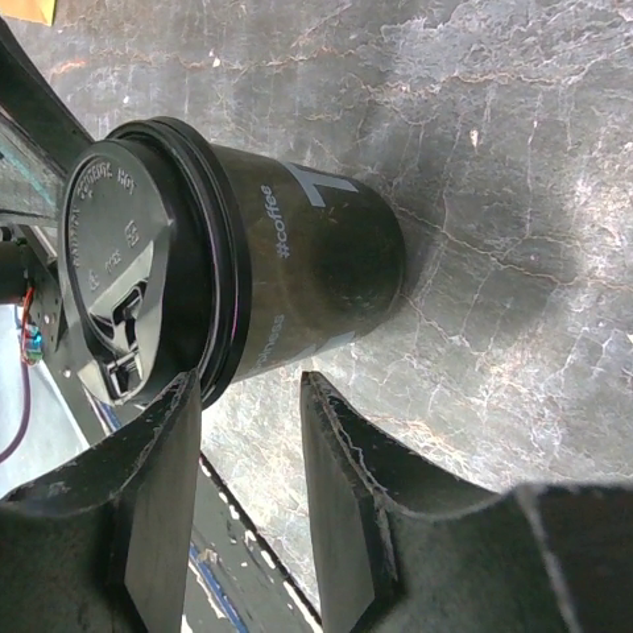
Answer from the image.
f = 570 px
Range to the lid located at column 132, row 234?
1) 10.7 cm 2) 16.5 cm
2
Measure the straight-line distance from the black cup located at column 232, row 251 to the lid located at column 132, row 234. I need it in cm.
3.2 cm
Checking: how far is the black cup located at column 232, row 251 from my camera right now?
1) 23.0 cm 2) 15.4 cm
2
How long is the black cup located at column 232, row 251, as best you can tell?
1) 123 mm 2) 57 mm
1
